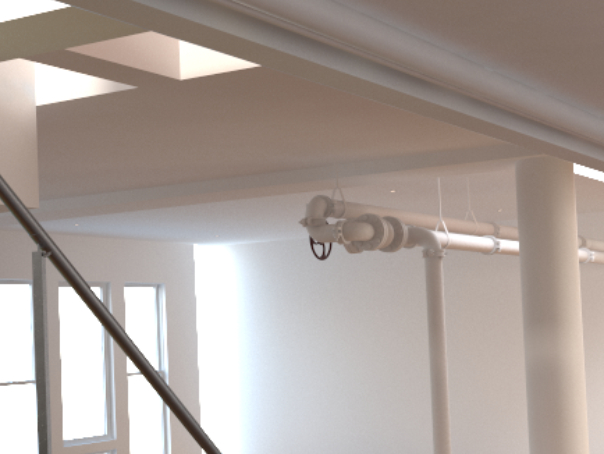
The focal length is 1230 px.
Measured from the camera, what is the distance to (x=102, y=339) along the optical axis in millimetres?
13040

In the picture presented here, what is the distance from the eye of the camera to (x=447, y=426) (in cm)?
728

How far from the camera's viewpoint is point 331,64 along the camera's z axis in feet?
9.06

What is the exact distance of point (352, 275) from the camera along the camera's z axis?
1396cm

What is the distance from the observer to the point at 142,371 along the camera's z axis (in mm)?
2355

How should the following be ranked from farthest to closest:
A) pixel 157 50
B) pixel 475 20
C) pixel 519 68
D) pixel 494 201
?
pixel 494 201 > pixel 157 50 > pixel 519 68 > pixel 475 20

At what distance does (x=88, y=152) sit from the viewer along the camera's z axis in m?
6.61

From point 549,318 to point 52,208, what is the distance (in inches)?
144

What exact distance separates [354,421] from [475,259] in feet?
7.57

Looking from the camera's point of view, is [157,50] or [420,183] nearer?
[157,50]

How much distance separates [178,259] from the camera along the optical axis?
14.2m

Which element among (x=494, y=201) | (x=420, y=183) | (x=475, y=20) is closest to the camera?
(x=475, y=20)

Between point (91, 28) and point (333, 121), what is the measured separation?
2.61 metres

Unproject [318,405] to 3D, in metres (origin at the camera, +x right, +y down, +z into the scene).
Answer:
(0.18, 2.05, 14.09)

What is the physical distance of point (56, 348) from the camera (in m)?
12.3

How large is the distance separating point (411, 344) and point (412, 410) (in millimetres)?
716

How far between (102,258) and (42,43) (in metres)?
9.51

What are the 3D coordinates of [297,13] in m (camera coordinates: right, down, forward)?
(-0.01, -0.40, 2.33)

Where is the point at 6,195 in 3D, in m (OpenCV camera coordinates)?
(-0.50, -0.05, 2.06)

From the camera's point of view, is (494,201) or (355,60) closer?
(355,60)

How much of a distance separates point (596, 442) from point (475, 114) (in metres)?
9.66

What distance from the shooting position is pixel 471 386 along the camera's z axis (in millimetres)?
13183
